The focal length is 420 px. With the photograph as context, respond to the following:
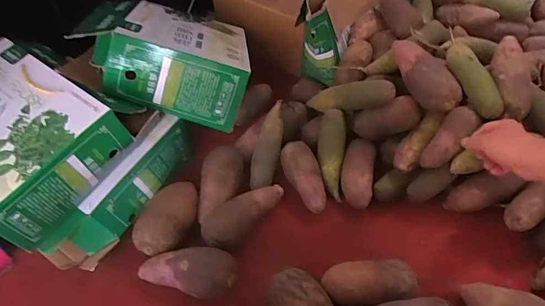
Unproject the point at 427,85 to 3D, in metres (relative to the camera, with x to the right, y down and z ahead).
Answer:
(0.293, -0.128, 0.804)

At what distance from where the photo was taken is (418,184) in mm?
813

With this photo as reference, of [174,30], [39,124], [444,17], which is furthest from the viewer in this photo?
[444,17]

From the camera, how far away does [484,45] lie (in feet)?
3.079

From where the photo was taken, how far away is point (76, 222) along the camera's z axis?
770 millimetres

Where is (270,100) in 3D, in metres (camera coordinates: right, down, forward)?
(-0.006, -0.133, 1.078)

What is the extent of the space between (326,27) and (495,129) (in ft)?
1.526

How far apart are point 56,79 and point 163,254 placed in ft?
1.270

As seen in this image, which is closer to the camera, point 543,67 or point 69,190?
point 69,190

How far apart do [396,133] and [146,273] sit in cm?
55.6

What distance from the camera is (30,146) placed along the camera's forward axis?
27.61 inches

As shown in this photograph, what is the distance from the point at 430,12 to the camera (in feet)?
3.739

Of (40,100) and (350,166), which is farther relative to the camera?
(350,166)

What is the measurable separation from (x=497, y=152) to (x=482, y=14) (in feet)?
2.407

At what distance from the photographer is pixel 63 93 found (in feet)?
2.524

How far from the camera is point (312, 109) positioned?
96.5 centimetres

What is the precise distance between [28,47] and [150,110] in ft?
0.960

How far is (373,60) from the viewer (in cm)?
96.6

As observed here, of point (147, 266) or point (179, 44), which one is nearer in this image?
point (147, 266)

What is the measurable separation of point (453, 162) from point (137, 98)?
0.605 m

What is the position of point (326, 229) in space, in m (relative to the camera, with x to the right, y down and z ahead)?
(0.101, 0.144, 0.797)

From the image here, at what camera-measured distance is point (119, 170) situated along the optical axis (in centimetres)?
81.8

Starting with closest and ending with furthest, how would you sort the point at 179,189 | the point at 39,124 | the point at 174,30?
1. the point at 39,124
2. the point at 179,189
3. the point at 174,30
